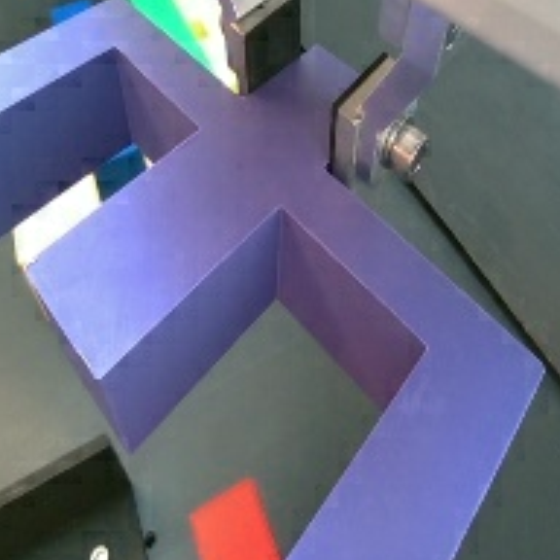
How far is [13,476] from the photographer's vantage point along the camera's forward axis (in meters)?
0.288

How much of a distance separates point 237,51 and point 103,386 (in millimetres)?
77

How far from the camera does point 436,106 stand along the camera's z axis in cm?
38.8

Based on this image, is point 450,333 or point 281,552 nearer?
point 450,333

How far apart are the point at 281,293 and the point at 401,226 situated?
0.278 metres

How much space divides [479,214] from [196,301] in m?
0.305

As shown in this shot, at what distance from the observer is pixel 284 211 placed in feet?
0.369

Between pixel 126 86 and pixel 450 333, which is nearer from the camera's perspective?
pixel 450 333

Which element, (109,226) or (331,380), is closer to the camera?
(109,226)

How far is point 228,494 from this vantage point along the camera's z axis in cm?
20.9

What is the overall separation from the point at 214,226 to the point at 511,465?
0.253m

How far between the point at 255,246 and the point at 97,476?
7.51 inches

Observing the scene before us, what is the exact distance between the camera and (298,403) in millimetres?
306

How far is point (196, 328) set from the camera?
10.7 cm

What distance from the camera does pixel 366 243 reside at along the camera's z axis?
109 millimetres

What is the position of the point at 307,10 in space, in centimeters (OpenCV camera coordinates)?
(3.2, -23.5, 52.4)

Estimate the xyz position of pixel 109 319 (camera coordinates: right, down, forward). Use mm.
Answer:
(-36, 6, 96)

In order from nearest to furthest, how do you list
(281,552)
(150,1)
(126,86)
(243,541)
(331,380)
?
(126,86) < (243,541) < (281,552) < (331,380) < (150,1)

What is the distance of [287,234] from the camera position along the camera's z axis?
11.5 cm

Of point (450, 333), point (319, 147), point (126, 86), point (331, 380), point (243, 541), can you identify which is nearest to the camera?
point (450, 333)

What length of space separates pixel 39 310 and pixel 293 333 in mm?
197

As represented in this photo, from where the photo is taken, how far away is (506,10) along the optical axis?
67 mm

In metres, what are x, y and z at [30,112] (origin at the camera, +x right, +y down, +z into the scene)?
(-0.073, -0.037, 0.132)
